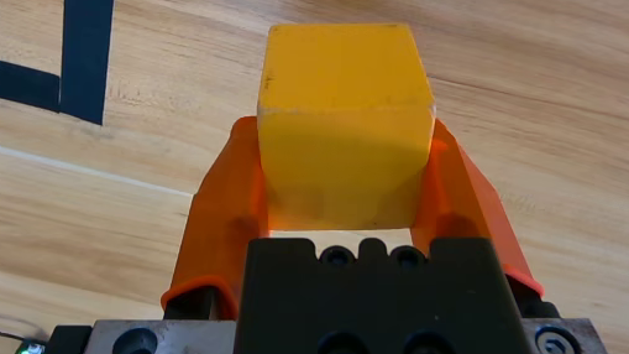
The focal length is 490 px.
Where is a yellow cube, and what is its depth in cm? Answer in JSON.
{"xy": [346, 107], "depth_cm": 10.8}
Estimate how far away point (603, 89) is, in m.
0.207
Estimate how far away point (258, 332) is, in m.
0.067
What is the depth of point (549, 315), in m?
0.087
